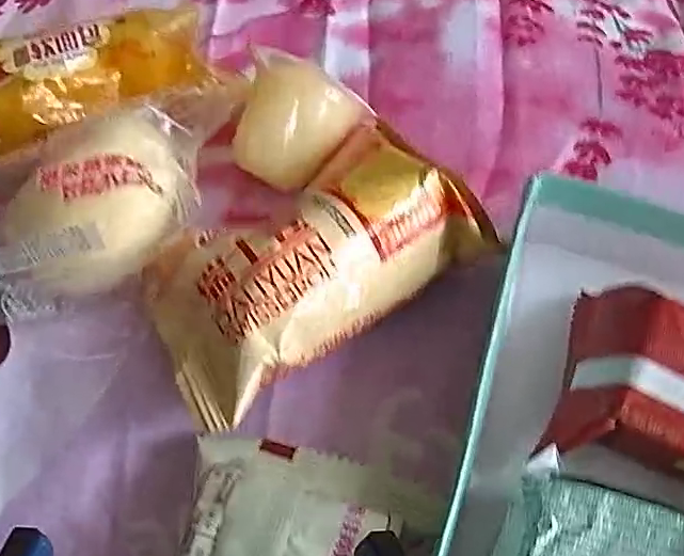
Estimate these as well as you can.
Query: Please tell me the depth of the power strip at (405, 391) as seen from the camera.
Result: not visible
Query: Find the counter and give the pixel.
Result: not in the image
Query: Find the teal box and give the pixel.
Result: (479, 407)
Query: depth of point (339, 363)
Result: 186 millimetres
